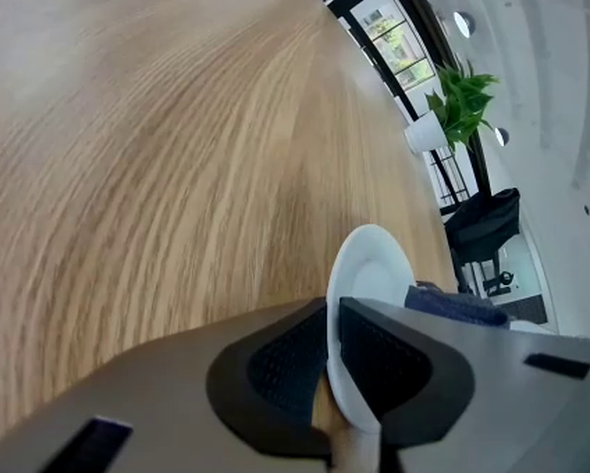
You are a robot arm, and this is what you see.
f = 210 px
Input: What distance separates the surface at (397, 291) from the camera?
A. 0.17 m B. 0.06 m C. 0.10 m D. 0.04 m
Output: A.
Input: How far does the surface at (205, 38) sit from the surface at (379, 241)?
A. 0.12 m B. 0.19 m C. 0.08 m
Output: B.
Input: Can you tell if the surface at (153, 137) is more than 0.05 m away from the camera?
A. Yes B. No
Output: A.
